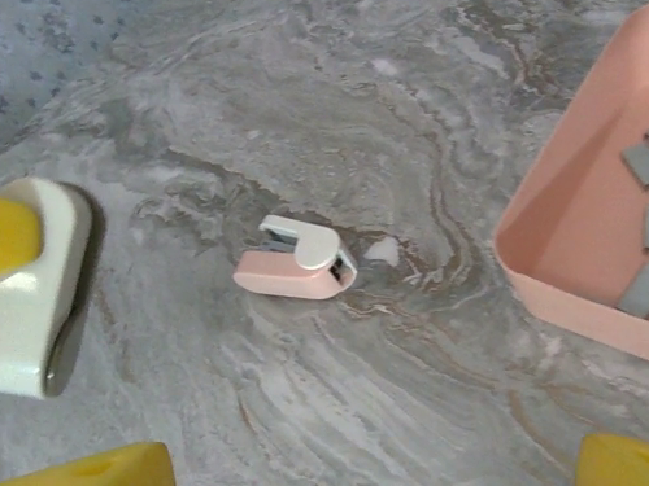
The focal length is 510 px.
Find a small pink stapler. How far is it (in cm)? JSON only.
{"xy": [305, 263], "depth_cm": 26.1}
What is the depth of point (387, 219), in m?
0.295
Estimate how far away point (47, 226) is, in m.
0.140
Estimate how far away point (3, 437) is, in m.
0.302
